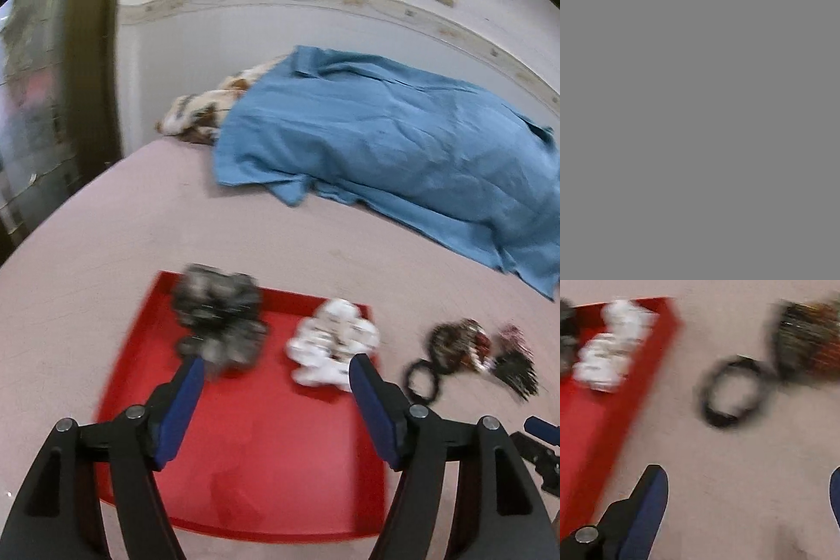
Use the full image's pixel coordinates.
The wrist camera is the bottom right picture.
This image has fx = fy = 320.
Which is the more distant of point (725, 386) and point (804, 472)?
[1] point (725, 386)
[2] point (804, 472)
1
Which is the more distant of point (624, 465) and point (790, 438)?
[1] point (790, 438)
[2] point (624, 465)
2
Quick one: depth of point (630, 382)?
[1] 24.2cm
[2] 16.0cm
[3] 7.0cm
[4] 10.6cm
1
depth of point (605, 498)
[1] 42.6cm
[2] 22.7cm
2
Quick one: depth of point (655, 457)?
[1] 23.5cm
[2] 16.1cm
1
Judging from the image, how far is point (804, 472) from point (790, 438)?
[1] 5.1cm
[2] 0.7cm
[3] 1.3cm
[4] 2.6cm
4
